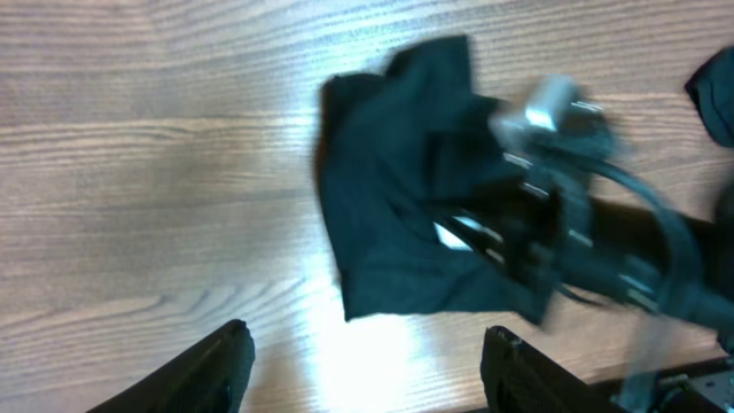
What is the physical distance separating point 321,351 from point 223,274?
13.3cm

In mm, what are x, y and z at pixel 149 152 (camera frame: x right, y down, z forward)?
(-189, -48, 320)

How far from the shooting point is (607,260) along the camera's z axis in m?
0.193

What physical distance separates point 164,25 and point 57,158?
0.465 ft

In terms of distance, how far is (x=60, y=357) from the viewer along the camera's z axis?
0.345 metres

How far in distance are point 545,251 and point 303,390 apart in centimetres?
31.6

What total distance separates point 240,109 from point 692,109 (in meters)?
0.494

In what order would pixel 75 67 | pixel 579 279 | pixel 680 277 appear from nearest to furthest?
pixel 680 277, pixel 579 279, pixel 75 67

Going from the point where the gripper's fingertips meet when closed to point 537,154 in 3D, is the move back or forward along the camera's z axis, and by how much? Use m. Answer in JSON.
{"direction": "forward", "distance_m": 0.081}

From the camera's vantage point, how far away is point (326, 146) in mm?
349

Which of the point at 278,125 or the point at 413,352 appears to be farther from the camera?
the point at 413,352

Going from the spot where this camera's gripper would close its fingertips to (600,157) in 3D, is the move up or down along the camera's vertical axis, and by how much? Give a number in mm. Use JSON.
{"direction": "up", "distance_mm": 57}

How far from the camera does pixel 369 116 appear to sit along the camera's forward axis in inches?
13.38

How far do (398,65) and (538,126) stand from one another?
20.5 cm

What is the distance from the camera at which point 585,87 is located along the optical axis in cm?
38.9

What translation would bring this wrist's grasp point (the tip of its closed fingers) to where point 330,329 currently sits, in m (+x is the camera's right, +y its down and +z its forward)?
(-0.039, 0.096, 0.299)

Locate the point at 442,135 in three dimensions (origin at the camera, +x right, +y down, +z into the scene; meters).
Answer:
(0.072, -0.069, 0.363)

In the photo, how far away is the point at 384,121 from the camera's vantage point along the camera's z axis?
1.136 feet

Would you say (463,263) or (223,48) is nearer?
(223,48)

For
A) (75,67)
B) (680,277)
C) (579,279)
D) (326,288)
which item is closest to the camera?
(680,277)

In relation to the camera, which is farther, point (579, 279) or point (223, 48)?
point (223, 48)

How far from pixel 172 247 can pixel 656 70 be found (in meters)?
0.532

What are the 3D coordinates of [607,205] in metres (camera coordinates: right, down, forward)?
(0.135, -0.001, 0.209)

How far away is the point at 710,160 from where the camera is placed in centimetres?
44.5

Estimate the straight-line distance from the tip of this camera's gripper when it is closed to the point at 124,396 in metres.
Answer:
0.053

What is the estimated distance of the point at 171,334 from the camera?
1.184 feet

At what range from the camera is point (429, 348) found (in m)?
0.426
